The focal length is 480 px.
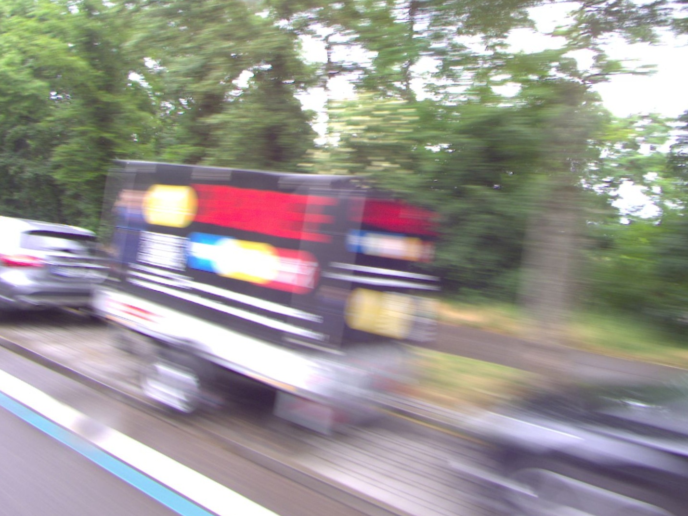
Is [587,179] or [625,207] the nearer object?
[587,179]

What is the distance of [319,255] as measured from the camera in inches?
141

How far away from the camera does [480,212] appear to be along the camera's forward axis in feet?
39.7

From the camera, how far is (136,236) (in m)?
5.08

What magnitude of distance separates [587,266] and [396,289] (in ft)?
26.1

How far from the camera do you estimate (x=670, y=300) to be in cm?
1215

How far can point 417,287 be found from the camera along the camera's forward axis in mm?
4671

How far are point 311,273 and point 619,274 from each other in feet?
37.5

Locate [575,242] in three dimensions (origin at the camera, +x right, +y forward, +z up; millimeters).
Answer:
(2706, 5408, 176)

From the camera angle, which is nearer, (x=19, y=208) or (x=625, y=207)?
(x=19, y=208)

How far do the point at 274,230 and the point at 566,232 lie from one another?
137 inches

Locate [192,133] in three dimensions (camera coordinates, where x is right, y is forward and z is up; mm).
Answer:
(-5465, 17711, 4349)

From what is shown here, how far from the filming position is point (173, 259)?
457 centimetres

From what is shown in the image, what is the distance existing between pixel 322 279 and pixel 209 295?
125 centimetres

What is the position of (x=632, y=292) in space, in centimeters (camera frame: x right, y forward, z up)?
(709, 1126, -82)

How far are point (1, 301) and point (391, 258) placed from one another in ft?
18.7

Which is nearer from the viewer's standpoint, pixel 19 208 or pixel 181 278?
pixel 181 278

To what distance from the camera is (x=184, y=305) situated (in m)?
4.46

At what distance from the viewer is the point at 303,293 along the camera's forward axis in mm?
3655

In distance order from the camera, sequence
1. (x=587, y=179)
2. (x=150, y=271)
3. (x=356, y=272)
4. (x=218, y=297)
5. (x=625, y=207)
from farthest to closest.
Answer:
1. (x=625, y=207)
2. (x=587, y=179)
3. (x=150, y=271)
4. (x=218, y=297)
5. (x=356, y=272)

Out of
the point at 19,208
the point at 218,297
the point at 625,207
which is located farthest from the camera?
the point at 625,207

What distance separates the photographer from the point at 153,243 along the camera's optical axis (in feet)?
15.7

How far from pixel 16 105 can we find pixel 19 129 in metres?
5.98
